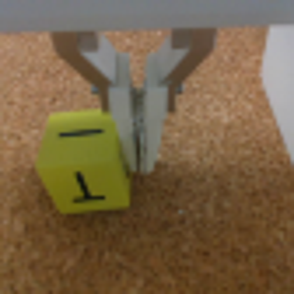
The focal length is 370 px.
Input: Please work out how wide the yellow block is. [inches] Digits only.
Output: 1.3
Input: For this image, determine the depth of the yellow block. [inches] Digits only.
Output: 5.7
